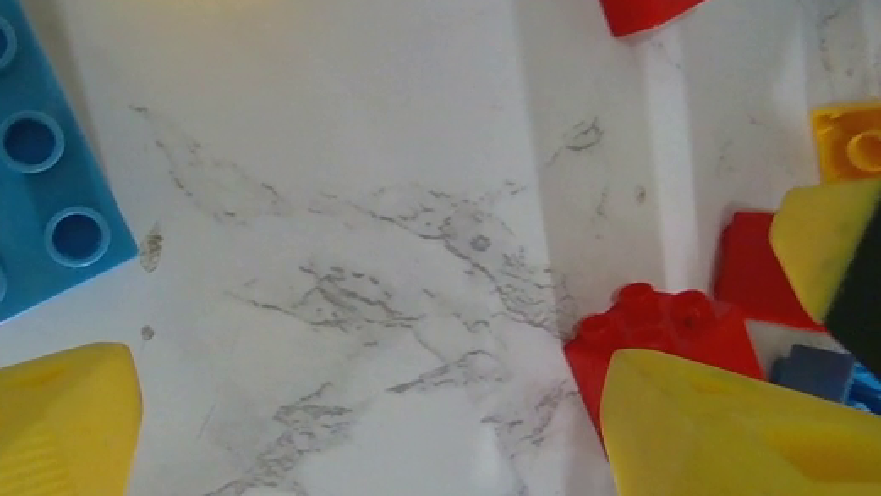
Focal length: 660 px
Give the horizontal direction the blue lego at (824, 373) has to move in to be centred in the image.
Left.
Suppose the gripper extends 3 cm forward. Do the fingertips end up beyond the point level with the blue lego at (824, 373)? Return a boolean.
False
